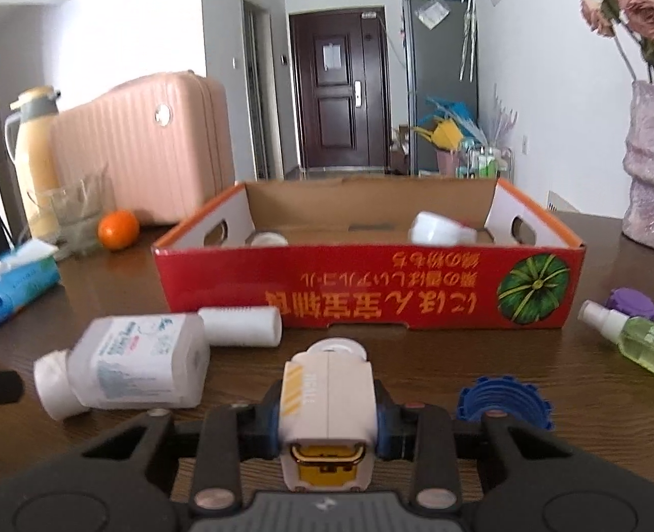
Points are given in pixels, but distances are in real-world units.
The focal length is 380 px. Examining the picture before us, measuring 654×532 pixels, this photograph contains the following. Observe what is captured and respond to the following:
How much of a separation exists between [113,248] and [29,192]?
1.024 ft

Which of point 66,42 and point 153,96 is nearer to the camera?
point 153,96

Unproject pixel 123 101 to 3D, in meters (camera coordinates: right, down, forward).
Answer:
(-0.300, -0.251, 0.467)

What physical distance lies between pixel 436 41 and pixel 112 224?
287.7cm

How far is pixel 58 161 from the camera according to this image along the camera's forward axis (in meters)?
0.52

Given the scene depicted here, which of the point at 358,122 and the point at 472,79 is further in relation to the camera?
the point at 358,122

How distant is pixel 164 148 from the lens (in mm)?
498

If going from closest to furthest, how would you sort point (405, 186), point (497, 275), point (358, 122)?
point (497, 275) → point (405, 186) → point (358, 122)

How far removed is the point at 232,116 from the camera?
298.5 cm

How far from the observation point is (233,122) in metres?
3.04

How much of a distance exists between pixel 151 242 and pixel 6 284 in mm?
228

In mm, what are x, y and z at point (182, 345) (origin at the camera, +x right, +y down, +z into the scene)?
(-87, 47, 212)

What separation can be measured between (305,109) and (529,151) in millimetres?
3572

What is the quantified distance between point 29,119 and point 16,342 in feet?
1.66

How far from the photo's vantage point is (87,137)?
49.8 centimetres

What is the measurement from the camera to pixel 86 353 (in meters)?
0.20

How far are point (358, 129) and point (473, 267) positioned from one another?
4668 mm

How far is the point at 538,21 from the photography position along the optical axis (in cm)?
120.9

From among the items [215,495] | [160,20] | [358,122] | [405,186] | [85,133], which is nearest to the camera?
[215,495]

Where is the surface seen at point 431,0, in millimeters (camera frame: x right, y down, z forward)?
(798, -2095, 2341)

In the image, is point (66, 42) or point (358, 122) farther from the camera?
point (358, 122)

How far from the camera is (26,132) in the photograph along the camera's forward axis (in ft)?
1.73

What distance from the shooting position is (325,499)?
53 mm
